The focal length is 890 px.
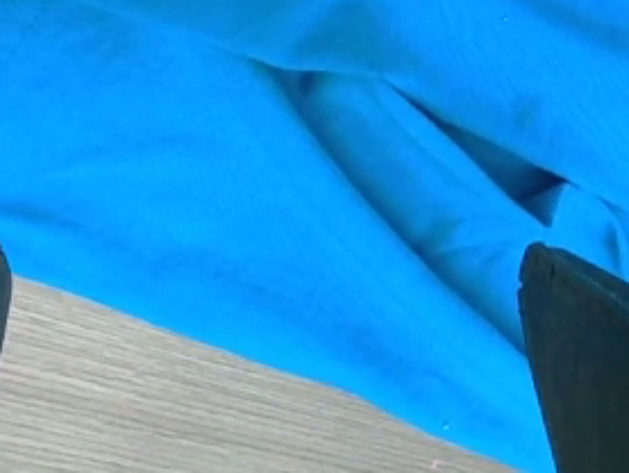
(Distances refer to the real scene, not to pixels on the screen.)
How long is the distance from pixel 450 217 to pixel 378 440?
9.7cm

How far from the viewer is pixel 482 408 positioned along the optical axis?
1.011 feet

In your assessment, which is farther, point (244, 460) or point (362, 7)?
point (244, 460)

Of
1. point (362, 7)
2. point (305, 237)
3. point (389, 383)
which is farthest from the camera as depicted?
point (389, 383)

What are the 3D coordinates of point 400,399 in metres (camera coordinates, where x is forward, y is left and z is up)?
(0.293, -0.027, -0.051)

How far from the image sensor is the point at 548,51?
0.239 m

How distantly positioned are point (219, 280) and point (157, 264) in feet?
0.059

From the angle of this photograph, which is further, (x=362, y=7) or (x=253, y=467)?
(x=253, y=467)

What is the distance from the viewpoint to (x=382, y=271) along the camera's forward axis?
0.259 metres

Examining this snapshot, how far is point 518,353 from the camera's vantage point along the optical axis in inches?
11.48

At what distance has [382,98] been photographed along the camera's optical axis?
21.5 centimetres

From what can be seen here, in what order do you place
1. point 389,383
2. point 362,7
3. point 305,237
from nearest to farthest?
point 362,7, point 305,237, point 389,383

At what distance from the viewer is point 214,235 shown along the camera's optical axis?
0.788ft

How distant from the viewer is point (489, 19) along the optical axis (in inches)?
8.97

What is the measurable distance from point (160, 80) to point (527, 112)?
10.4 cm

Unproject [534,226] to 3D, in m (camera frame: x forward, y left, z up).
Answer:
(0.258, -0.063, 0.003)

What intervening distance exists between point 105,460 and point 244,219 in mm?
96

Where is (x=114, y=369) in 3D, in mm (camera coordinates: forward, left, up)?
(262, 58, -38)

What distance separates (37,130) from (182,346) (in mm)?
85

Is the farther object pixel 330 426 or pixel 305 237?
pixel 330 426

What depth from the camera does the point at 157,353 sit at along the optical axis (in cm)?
26.4

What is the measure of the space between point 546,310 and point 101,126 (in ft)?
0.396

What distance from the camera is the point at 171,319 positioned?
0.254 meters
